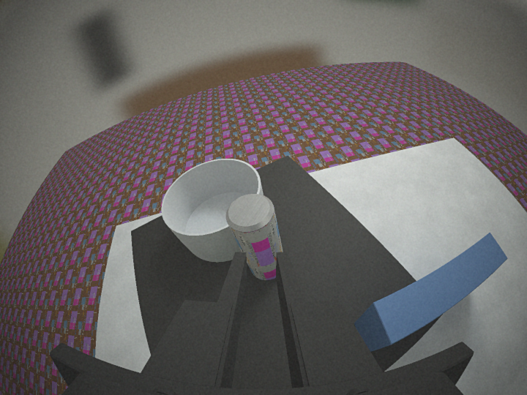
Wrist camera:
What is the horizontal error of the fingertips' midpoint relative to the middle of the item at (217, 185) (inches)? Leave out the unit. 8.4
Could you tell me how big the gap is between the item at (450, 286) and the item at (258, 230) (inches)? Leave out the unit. 5.0
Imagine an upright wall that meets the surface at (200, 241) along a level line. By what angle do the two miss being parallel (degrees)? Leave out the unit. 2
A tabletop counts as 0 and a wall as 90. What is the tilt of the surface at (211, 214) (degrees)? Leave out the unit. 0
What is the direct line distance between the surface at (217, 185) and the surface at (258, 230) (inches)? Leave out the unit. 9.4
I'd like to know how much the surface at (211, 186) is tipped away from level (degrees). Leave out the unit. 86
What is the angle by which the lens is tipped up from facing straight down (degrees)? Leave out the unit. 45
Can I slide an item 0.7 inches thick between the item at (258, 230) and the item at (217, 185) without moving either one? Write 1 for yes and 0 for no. 0
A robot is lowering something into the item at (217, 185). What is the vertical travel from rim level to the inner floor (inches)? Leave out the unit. 3.1
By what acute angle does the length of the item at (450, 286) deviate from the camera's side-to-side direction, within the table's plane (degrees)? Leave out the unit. 12
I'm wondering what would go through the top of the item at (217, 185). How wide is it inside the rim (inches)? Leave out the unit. 6.3
